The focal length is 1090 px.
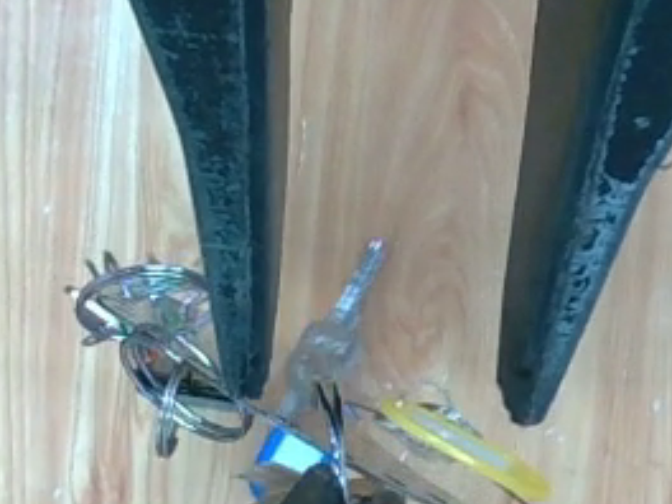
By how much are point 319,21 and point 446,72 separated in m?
0.045

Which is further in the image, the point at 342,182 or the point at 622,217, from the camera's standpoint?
the point at 342,182

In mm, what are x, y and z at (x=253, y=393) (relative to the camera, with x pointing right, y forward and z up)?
(-10, 138, -18)

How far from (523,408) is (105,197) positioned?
24.4cm

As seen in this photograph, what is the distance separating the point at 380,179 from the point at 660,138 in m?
0.260

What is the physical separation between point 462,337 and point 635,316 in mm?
63

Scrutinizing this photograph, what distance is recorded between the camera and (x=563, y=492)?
1.230 feet

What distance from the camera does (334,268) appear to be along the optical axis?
367 mm

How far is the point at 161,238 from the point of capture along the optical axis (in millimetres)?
360

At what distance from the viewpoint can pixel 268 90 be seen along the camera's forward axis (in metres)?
0.110

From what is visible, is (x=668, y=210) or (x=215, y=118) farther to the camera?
(x=668, y=210)

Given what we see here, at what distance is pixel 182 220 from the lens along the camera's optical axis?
1.184ft

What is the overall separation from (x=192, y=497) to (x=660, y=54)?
0.939 feet

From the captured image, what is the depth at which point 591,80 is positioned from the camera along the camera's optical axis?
108mm

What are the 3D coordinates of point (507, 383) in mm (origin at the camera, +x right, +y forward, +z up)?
(22, 138, -17)

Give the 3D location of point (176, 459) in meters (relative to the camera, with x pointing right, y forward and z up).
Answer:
(-0.052, 0.360, -0.069)

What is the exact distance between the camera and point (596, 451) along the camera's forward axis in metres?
0.377

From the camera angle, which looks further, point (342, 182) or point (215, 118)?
point (342, 182)

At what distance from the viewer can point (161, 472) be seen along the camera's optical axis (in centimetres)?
35.9

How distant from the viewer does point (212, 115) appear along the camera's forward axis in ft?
0.362

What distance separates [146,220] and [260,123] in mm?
254
